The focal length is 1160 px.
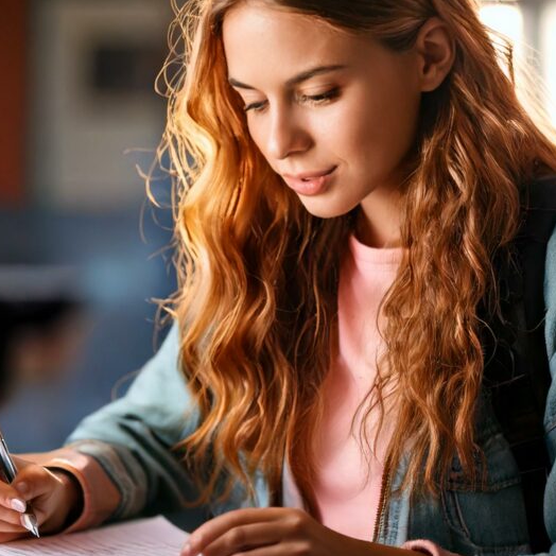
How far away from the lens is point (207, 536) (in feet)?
2.60

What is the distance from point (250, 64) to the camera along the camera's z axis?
110 centimetres

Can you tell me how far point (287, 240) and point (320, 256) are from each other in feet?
0.14

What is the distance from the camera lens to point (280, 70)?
1.07 meters

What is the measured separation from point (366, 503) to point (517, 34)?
4504 mm

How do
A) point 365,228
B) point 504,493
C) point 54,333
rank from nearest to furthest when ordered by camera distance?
point 504,493
point 365,228
point 54,333

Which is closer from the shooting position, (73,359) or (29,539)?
(29,539)

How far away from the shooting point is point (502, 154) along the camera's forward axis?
114cm

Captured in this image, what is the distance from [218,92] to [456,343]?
40 cm

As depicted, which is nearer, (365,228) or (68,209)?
(365,228)

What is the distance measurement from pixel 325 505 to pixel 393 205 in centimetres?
32

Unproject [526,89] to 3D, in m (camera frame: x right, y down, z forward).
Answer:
(0.28, -0.21, 1.29)

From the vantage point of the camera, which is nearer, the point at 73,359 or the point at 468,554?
the point at 468,554

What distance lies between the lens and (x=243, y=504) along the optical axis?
1238 mm

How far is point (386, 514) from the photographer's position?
106cm

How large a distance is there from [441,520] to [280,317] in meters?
0.33

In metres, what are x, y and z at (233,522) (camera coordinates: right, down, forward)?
(-0.03, 0.17, 0.80)

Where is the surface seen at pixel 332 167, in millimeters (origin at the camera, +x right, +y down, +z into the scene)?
(52, -106, 1106)

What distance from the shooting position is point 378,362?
1157 mm

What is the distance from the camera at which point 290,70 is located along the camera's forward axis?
3.51 ft

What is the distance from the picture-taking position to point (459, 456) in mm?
1007

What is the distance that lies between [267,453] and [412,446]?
7.3 inches

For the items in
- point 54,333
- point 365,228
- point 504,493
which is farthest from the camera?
point 54,333
